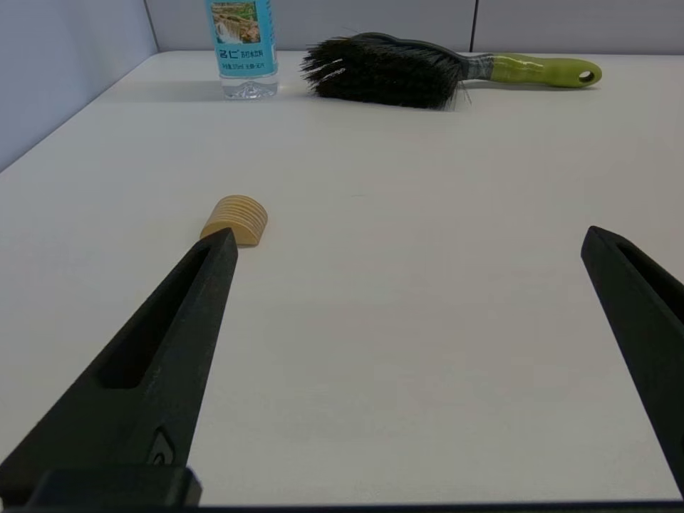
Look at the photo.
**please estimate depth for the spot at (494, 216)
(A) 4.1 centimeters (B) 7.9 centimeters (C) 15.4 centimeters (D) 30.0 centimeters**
(D) 30.0 centimeters

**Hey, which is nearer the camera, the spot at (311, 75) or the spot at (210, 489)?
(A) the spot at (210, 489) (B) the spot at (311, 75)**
(A) the spot at (210, 489)

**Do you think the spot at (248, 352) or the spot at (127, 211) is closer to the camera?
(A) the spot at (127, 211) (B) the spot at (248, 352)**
(B) the spot at (248, 352)

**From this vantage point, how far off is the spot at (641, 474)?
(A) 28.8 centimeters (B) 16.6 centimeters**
(B) 16.6 centimeters

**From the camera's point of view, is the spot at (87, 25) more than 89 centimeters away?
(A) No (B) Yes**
(A) No

